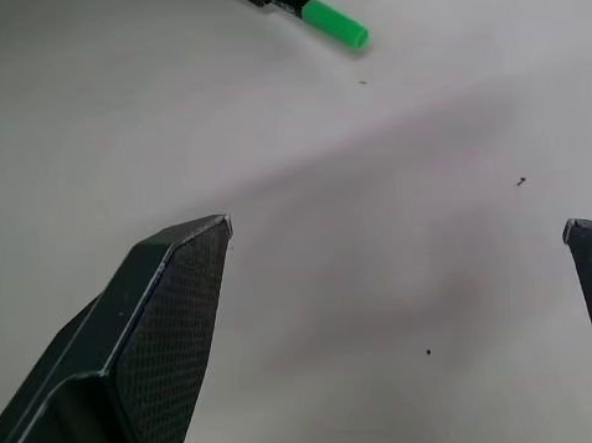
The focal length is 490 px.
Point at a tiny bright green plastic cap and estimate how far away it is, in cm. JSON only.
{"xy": [324, 17], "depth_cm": 24.5}
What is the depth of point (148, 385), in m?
0.064
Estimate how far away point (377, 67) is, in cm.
25.5
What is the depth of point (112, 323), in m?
0.062
